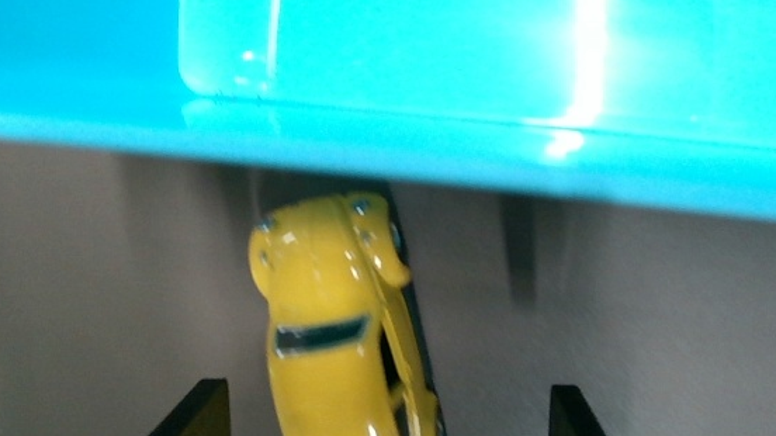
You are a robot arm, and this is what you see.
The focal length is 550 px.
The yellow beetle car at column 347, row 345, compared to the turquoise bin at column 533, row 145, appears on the left side in the image.
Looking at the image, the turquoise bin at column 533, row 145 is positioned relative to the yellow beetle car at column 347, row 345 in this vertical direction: up.
